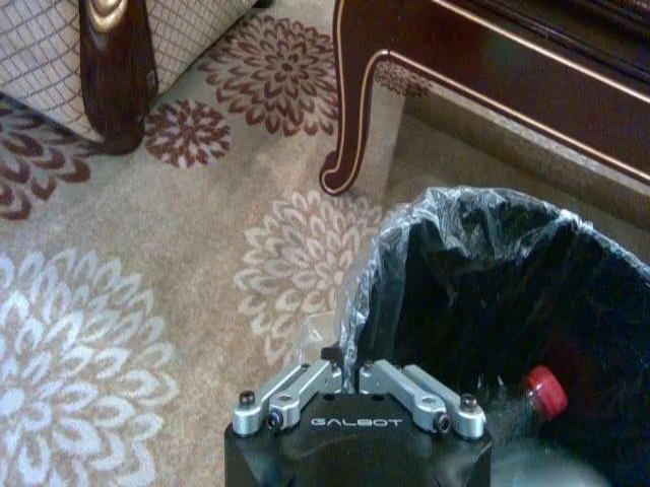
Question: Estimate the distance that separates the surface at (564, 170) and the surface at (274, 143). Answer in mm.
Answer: Approximately 1044 millimetres.

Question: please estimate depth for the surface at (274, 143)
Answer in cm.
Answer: Its depth is about 91.6 centimetres.

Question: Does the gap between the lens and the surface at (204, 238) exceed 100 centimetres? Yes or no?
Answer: no

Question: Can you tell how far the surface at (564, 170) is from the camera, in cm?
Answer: 119.2 centimetres from the camera.

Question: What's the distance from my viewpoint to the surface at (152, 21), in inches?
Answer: About 29.0 inches.

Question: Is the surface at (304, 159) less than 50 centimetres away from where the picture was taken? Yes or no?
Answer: no

